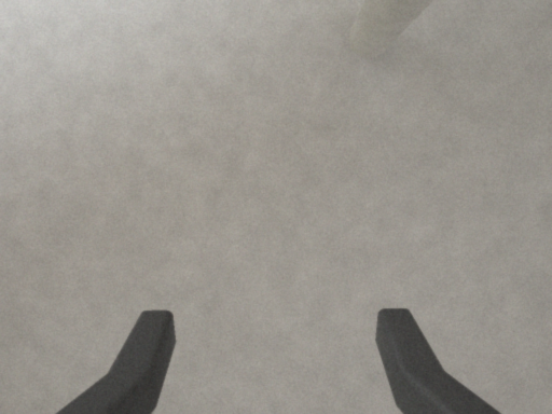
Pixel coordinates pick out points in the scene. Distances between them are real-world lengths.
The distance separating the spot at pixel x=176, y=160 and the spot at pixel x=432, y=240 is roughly 63.5 cm.
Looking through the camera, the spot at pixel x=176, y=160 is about 108.7 cm away.
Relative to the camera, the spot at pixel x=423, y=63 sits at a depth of 103.1 cm.
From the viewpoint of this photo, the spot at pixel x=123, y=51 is 105.7 cm away.
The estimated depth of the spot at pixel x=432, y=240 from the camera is 108.7 cm.
